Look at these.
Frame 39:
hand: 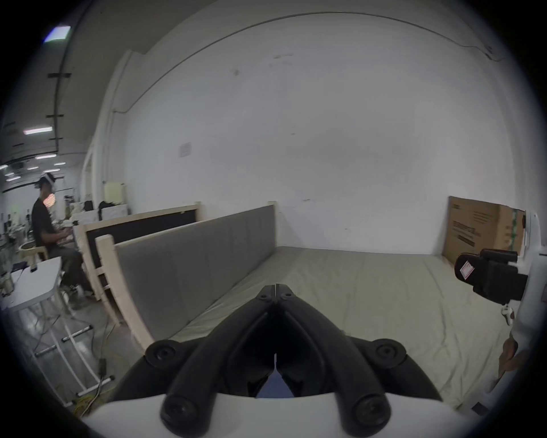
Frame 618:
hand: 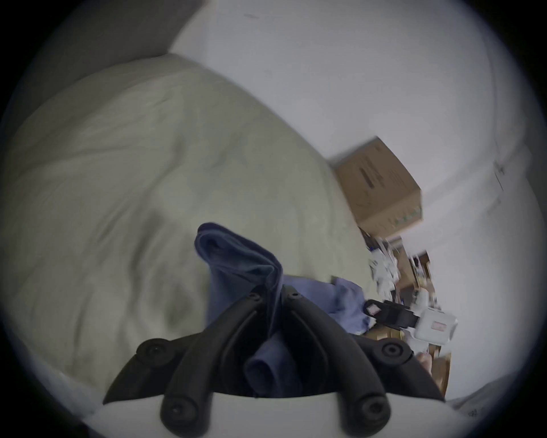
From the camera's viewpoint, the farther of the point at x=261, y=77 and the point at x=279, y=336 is the point at x=261, y=77.
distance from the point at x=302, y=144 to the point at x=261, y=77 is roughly 493 mm
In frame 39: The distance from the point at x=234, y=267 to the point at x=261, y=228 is 355 mm.
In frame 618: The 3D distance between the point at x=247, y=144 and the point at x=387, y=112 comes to 1138 mm.
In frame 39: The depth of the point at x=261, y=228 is 1048 mm.
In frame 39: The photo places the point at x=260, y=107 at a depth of 1219 mm.
